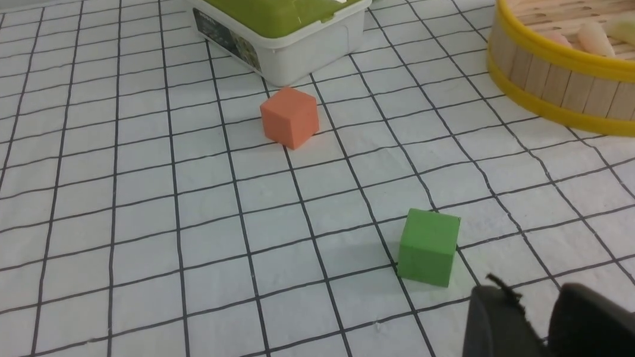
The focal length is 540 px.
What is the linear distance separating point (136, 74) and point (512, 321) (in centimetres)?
54.8

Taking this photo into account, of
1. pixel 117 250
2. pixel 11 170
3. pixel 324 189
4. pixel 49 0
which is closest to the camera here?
pixel 117 250

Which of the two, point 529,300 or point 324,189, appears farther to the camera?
point 324,189

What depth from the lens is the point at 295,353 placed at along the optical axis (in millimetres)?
326

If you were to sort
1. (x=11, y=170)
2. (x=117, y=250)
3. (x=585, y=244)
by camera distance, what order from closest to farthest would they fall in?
(x=585, y=244) < (x=117, y=250) < (x=11, y=170)

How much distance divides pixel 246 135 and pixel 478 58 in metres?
0.251

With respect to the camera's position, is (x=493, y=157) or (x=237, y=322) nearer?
(x=237, y=322)

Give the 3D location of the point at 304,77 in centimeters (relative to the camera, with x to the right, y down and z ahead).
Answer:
(-1.4, -10.3, 54.8)

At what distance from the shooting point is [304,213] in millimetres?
411

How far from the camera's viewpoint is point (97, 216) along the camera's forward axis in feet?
1.398

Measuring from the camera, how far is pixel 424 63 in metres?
0.551

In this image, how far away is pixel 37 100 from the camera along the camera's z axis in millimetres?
553

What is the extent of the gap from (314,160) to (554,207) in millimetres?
190

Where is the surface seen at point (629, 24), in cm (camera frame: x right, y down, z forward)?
(28.3, -14.0, 49.1)

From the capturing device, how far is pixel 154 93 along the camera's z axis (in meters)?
0.548

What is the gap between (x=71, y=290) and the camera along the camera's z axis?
1.226 ft

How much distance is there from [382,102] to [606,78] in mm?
186

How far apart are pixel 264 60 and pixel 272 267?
0.748 ft

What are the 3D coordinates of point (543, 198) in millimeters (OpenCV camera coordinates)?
(170, 15, 405)

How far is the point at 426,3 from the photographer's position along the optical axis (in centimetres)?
64.2

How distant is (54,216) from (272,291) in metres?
0.197

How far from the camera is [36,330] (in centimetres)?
35.2
